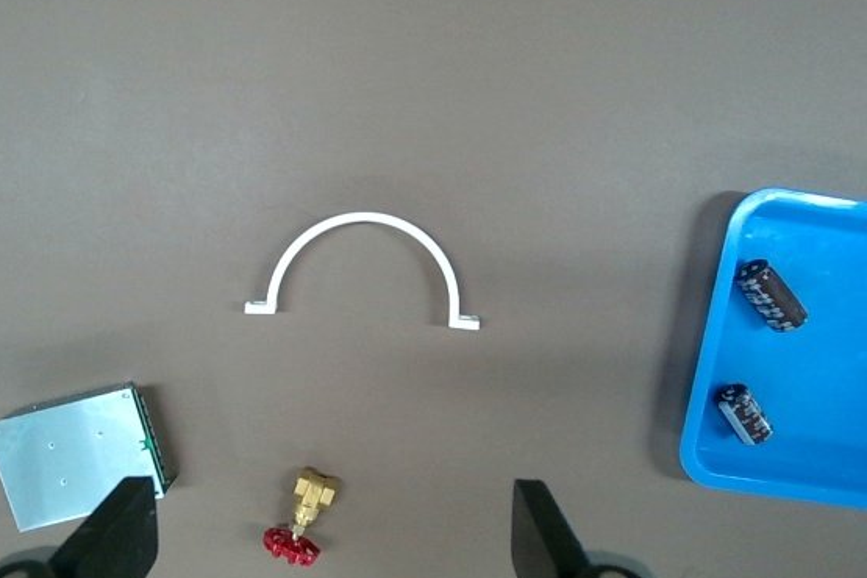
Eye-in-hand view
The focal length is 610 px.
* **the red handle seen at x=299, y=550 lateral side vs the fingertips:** left
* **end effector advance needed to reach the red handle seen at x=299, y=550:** 34 centimeters
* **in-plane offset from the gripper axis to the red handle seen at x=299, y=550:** 5 centimeters left, then 20 centimeters down
